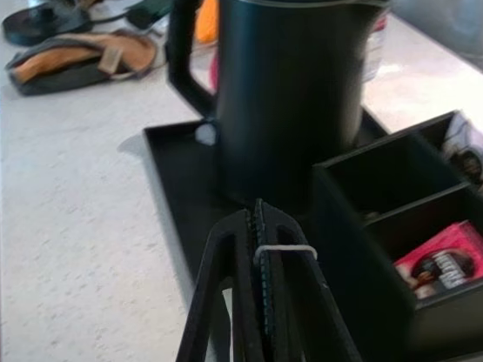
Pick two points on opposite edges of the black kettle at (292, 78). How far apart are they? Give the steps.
True size: about 18.3 cm
Endpoints: (168, 60), (361, 89)
Size in the image = sqrt((361 - 168)^2 + (89 - 60)^2) = 195 px
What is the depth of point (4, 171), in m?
0.587
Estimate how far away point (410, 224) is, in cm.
40.8
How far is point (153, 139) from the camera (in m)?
0.617
